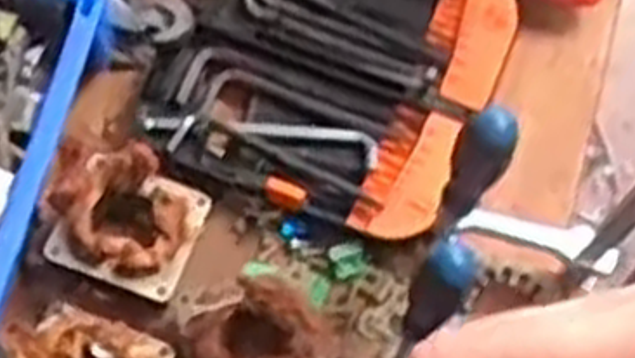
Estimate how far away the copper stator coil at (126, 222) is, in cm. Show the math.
Edge pixels: (49, 184), (197, 241)
Real size ~ 9.9 cm
Size in the image = sqrt((197 - 49)**2 + (241 - 184)**2) = 159 px
Focal length ~ 1280 px
Depth = focal length * real size / size in the image = 1280 * 9.9 / 159 = 79.7 cm
